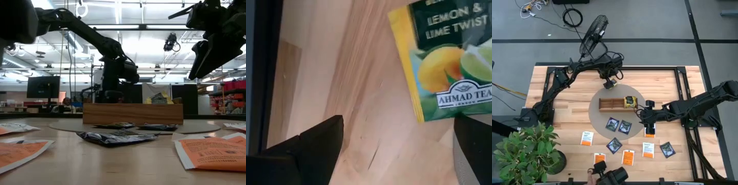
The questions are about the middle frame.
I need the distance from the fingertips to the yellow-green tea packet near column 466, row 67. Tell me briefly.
5.2 cm, roughly.
